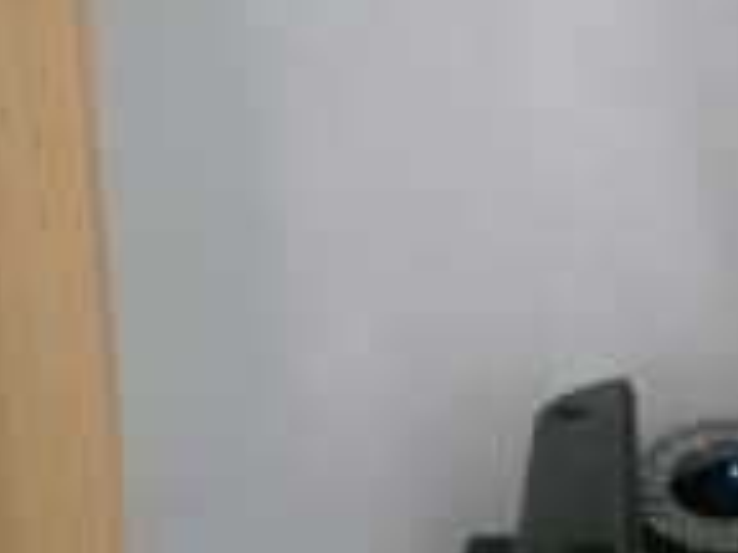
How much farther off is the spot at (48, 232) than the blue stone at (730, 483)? 69 mm.
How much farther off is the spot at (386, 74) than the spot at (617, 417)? 39 mm.
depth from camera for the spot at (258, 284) 128 mm.
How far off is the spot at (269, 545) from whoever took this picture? 123 mm.
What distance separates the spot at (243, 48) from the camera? 132 mm.
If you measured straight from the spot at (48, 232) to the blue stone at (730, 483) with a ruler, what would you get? 100 mm.
